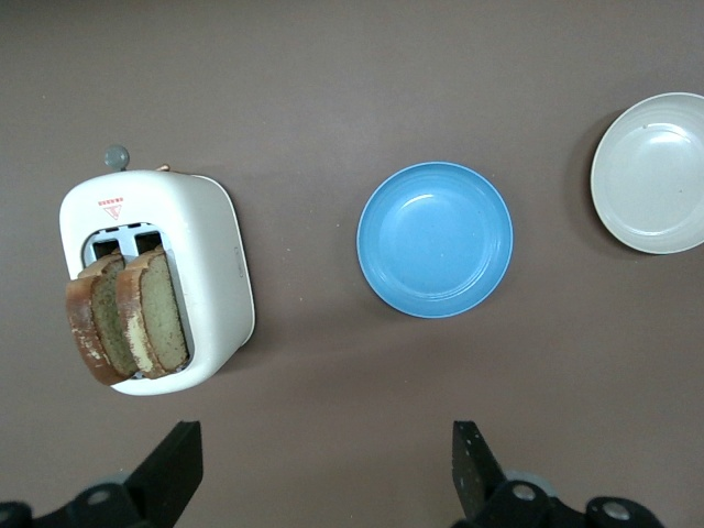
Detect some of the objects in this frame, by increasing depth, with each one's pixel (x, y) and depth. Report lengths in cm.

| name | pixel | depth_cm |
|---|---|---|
| bread slice | [91, 309] | 34.4 |
| bread slice | [147, 308] | 35.3 |
| white toaster | [194, 219] | 41.8 |
| white plate | [647, 179] | 54.8 |
| blue plate | [435, 239] | 56.0 |

